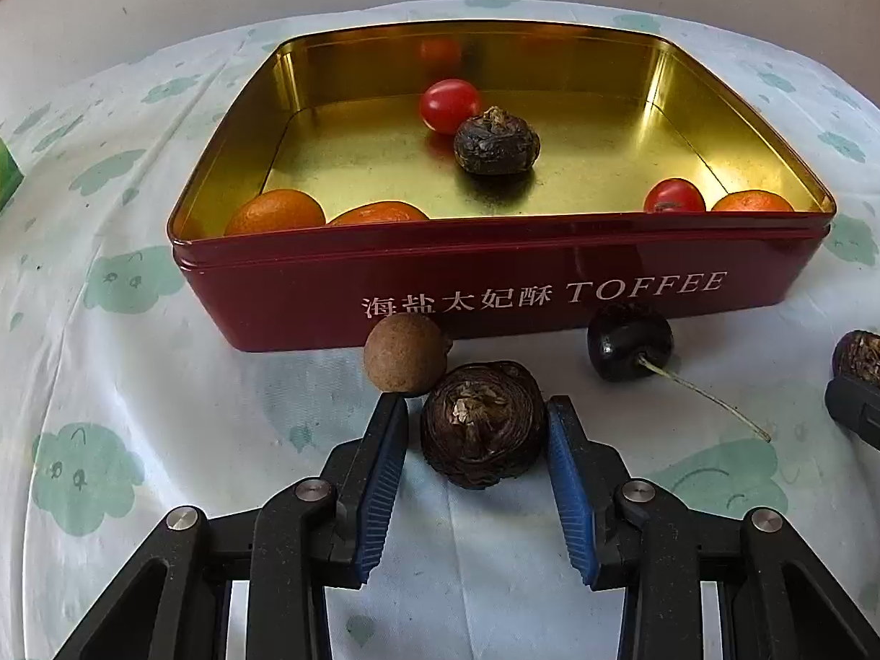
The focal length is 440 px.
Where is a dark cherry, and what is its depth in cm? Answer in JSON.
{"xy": [624, 331], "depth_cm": 12.8}
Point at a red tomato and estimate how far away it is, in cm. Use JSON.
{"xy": [448, 103], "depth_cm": 20.9}
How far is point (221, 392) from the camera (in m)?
0.130
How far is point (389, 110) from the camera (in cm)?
24.3
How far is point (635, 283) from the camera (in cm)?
13.5
